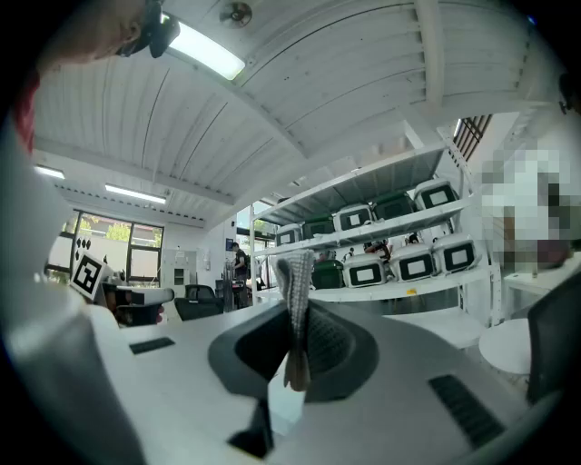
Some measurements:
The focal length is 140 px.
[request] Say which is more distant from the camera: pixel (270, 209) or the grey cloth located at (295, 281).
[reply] pixel (270, 209)
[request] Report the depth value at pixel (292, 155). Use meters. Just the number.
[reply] 2.07
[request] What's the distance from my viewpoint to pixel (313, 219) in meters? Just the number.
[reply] 1.23
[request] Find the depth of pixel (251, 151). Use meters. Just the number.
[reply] 1.88
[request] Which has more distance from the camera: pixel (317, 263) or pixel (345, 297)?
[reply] pixel (317, 263)
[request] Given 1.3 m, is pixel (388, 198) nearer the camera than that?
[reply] yes
